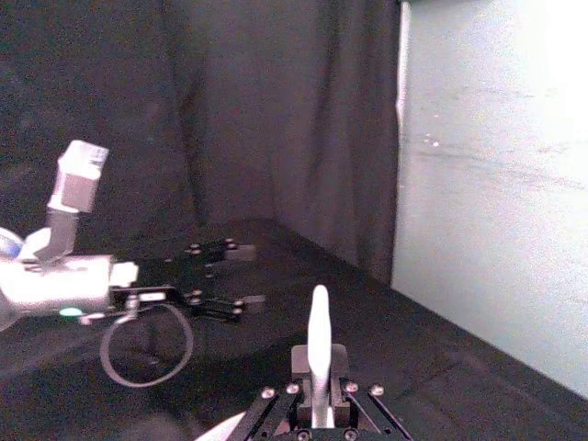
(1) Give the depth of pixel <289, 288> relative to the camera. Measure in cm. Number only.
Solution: 58.6
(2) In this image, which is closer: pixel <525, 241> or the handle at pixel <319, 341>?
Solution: handle at pixel <319, 341>
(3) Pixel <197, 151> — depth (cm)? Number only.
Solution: 80.6
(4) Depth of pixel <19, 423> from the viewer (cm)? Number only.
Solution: 35.5
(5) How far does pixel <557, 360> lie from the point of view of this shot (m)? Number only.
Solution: 0.672
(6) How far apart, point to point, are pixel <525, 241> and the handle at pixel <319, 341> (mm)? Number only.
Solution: 679
